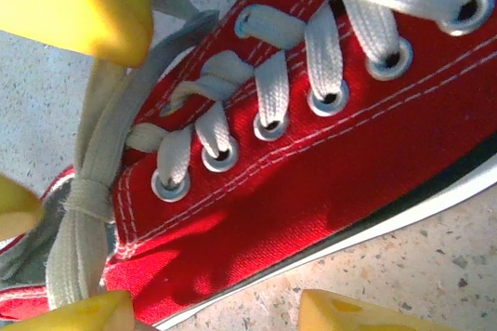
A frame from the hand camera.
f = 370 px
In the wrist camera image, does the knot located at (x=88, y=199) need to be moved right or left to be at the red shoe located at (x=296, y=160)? right
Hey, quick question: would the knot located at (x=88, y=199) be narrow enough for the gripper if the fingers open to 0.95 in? Yep.
